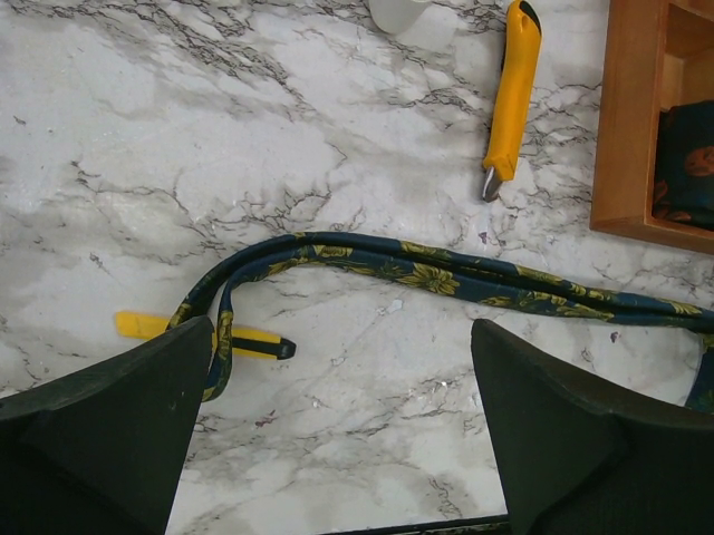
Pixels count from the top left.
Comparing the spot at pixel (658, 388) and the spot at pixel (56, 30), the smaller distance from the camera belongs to the spot at pixel (56, 30).
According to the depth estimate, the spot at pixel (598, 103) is 36.3 cm from the camera.
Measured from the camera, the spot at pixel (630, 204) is 32.5 cm away.
